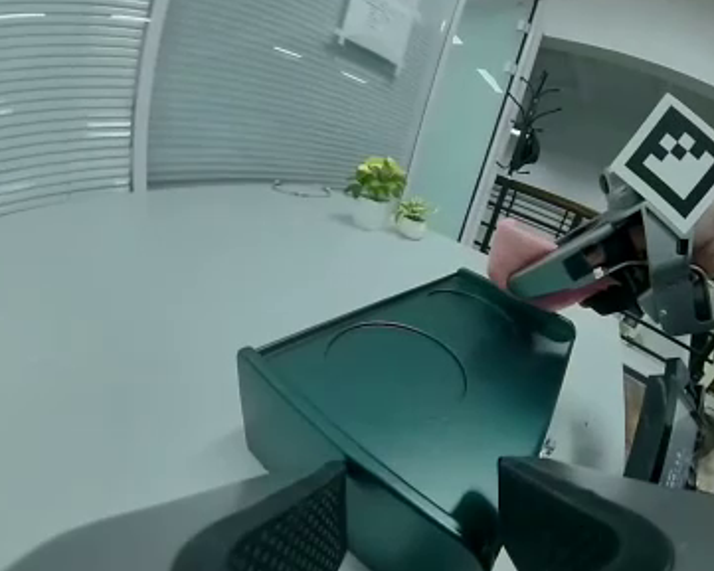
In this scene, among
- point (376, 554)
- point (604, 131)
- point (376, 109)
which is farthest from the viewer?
point (604, 131)

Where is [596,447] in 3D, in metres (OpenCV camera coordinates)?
(0.203, 0.140, 0.184)

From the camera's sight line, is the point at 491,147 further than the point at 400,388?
Yes

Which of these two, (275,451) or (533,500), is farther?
(275,451)

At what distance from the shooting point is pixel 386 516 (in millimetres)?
86

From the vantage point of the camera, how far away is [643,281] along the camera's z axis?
0.540 ft

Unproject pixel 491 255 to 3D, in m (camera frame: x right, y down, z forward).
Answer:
(0.117, -0.028, 0.245)

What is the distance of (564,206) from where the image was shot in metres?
1.819

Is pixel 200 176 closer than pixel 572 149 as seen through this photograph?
Yes

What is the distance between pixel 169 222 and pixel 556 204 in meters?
2.257

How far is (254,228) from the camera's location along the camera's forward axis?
52.8cm

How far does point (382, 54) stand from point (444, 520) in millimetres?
1258

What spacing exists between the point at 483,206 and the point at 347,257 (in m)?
2.017

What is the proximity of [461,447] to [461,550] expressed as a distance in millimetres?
45

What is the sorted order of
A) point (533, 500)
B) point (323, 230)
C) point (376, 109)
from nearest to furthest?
point (533, 500) < point (323, 230) < point (376, 109)

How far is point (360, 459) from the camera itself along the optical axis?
0.304ft

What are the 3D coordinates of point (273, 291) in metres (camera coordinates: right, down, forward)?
(-0.094, 0.006, 0.343)

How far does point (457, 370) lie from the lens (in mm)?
156

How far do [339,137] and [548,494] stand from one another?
113.9 centimetres

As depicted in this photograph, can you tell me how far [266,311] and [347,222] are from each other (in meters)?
0.404

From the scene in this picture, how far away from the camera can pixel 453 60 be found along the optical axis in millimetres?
1313

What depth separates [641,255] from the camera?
0.152m

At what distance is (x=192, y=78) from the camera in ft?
2.113
